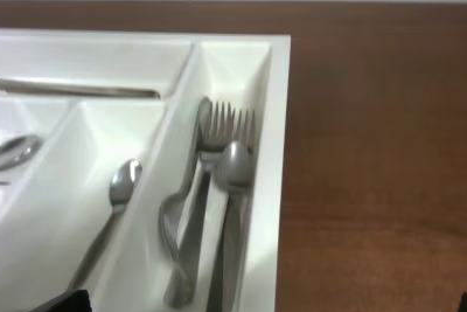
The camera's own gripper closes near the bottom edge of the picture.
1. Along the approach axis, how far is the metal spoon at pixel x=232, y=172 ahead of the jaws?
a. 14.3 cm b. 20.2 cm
b
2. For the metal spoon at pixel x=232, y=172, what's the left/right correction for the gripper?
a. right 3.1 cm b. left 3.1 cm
b
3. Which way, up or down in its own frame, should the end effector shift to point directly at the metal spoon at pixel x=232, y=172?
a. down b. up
a
